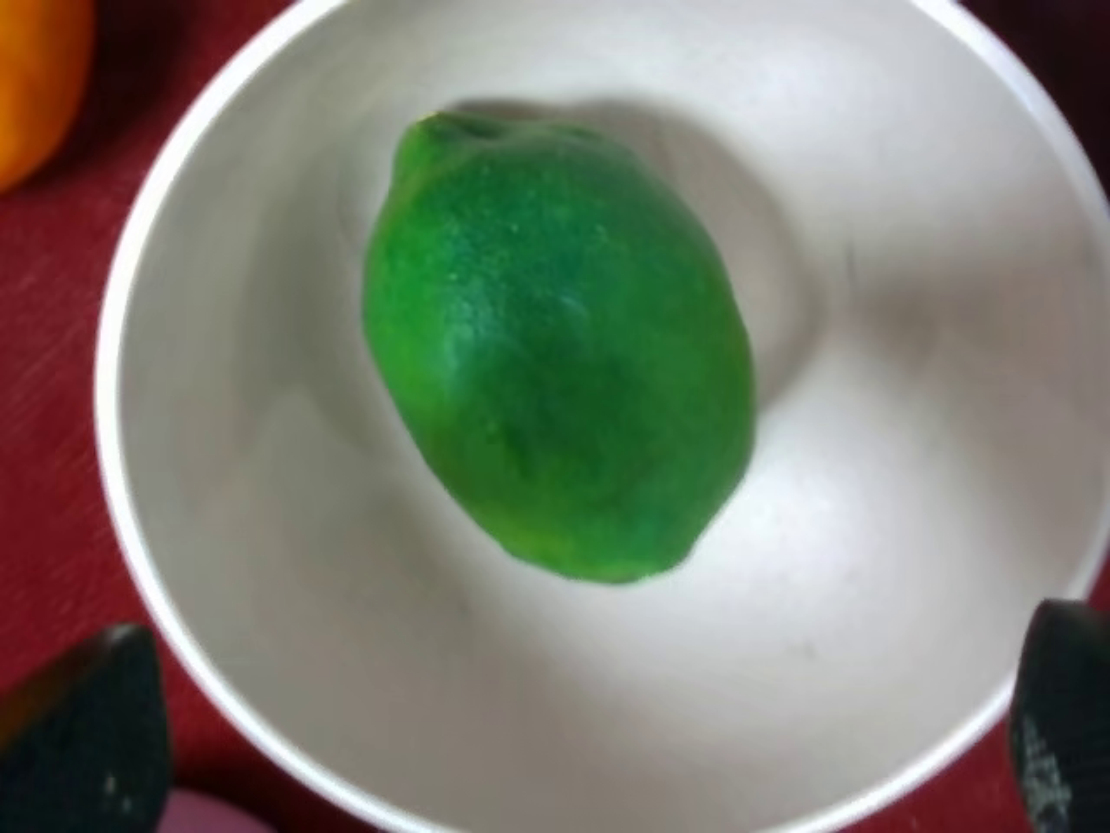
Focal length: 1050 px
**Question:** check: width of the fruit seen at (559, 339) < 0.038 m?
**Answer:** nope

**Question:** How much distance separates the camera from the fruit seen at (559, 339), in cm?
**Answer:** approximately 16.2 cm

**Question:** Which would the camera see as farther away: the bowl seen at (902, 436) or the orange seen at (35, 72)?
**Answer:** the bowl

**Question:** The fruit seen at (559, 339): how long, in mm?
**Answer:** approximately 92 mm

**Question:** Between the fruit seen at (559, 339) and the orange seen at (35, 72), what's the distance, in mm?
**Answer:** approximately 99 mm

